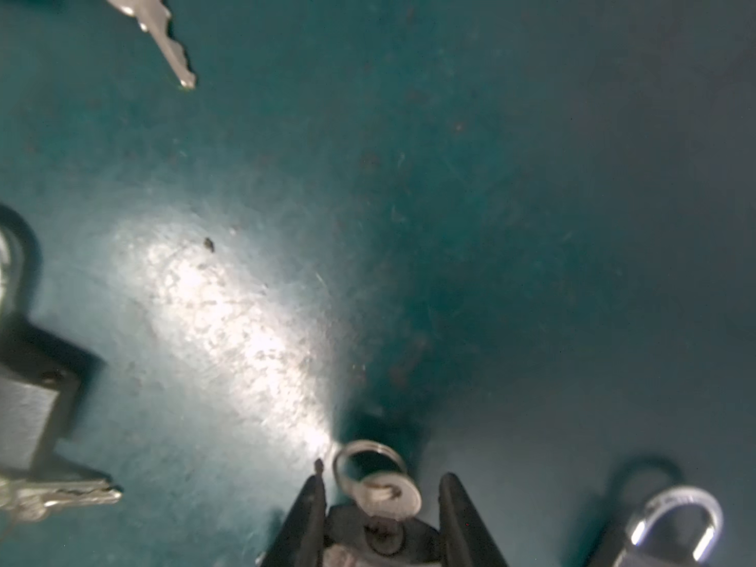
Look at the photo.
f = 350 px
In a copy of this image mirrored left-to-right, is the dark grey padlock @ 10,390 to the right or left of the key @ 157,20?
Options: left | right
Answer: right
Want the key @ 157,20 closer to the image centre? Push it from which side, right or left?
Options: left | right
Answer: left
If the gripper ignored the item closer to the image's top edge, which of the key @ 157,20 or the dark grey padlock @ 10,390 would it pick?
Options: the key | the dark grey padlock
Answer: the dark grey padlock
